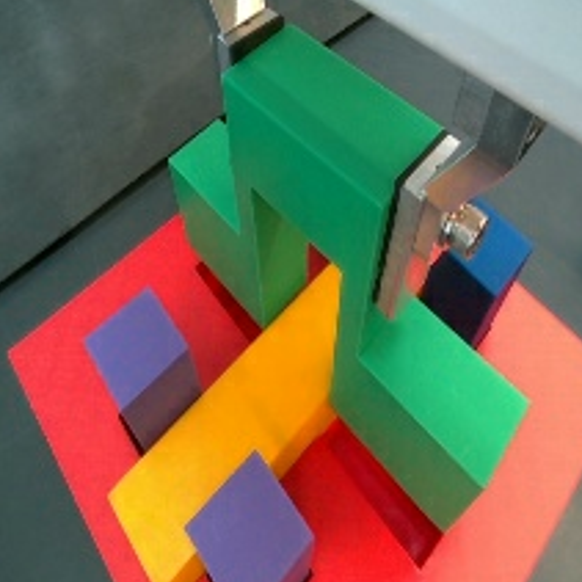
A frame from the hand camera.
Point to a purple cube, then give the depth in centimetres. It may not be in the frame, in which case answer None.

(142, 359), 16.1 centimetres

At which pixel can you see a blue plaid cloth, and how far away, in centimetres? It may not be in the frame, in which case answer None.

None

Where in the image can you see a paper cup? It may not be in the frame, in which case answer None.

None

Find the board. Give the pixel, then the depth in centimetres. It may not be in the frame, in which case answer None.

(542, 470), 19.8 centimetres

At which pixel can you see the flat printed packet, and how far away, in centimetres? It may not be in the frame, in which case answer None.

None

Is the spot at pixel (370, 246) further back in the scene than the blue cube at (486, 263)? Return a boolean. It may not be in the frame, in which case answer None.

false

